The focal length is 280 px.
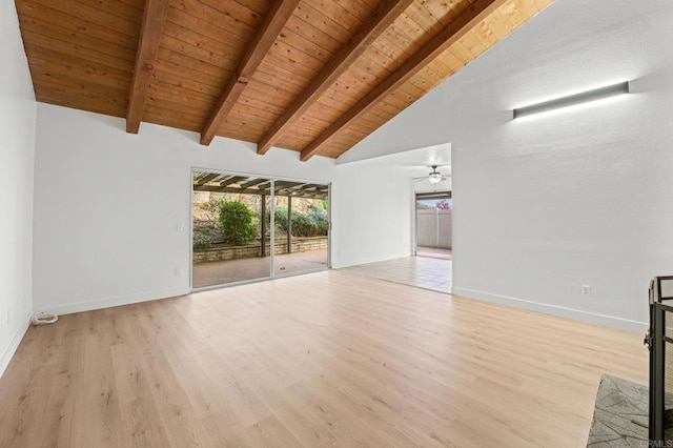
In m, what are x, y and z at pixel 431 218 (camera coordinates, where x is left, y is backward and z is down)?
(-3.66, -10.73, -0.22)

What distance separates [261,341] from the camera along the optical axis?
2912mm

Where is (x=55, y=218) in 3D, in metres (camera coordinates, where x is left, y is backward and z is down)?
(3.67, -3.64, -0.08)

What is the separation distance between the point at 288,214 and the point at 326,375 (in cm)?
578

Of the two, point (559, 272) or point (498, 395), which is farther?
point (559, 272)

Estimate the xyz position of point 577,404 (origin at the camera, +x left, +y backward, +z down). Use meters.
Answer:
(-1.63, -1.89, 1.22)

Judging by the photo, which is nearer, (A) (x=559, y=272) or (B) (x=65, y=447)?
(B) (x=65, y=447)

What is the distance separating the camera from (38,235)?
3.54 metres

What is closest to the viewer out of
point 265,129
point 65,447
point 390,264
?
point 65,447

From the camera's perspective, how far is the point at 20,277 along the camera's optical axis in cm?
298

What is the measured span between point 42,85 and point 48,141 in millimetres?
674

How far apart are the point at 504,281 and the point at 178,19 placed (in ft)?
17.0

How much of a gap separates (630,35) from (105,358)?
20.8 ft

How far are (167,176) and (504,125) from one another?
206 inches

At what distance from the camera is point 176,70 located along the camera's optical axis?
3537 mm

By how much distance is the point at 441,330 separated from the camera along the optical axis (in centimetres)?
314

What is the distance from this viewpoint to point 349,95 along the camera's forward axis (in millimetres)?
4656

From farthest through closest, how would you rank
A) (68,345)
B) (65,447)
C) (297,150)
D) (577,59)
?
(297,150) → (577,59) → (68,345) → (65,447)

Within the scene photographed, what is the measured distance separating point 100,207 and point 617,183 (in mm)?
6605

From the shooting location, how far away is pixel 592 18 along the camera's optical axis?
3312 millimetres

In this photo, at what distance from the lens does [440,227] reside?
10.6m

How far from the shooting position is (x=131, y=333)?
309cm
